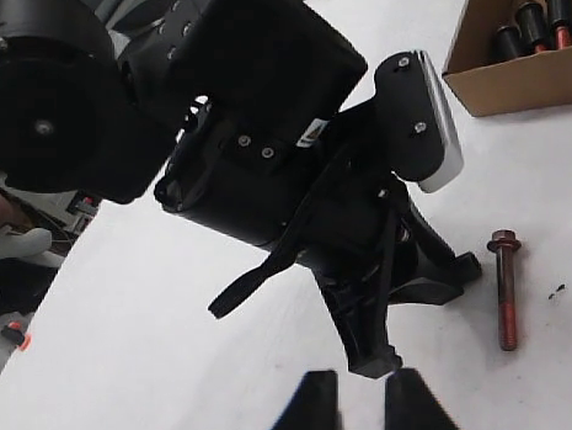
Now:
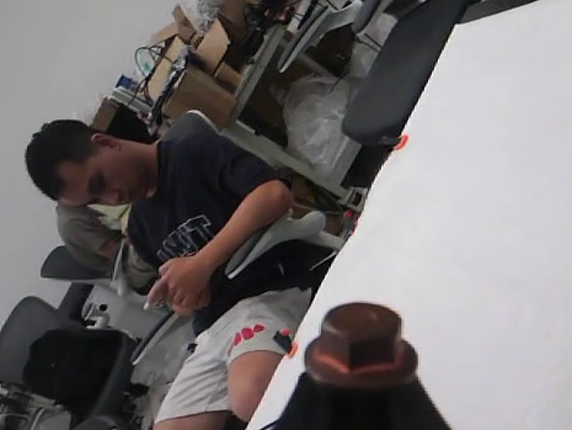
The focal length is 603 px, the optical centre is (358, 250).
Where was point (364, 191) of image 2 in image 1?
[91, 218]
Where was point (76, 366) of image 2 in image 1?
out of view
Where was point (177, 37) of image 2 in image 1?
out of view
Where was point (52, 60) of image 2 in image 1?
out of view
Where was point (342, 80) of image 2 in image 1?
hidden
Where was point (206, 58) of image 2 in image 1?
out of view
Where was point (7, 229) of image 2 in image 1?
out of view
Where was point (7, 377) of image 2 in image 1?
out of view
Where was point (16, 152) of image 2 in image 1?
out of view
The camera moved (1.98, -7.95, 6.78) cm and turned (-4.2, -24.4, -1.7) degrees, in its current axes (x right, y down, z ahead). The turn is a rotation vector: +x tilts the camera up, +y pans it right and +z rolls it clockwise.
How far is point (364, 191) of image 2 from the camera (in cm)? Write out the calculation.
In image 1: (91, 218)
Lens distortion: small
Corrected for the turn = (91, 218) rotated by (4.2, 24.4, 1.7) degrees = (364, 174)
Disparity in y = 174 - 191 = -17 px
Pixels from centre = 174 - 250 = -76 px
Depth = (focal length * move down - pixels from centre * move ahead) / disparity = (603 * (-7.95) - (-76) * 6.78) / (-17) = (-4793.85 - (-515.28)) / (-17) = -4278.57 / (-17) = 251.7 cm
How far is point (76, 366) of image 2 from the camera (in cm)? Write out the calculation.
In image 1: out of view, so can't triangulate
Depth by eye ~ 316.2 cm
